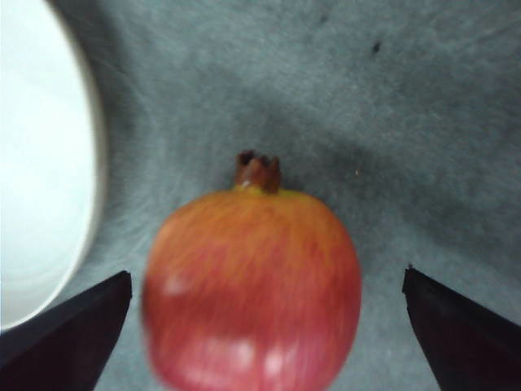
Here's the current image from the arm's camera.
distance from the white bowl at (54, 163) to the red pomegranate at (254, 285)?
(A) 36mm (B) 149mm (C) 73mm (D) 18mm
(B) 149mm
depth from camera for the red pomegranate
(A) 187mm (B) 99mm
(B) 99mm
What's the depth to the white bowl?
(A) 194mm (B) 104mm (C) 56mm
(A) 194mm
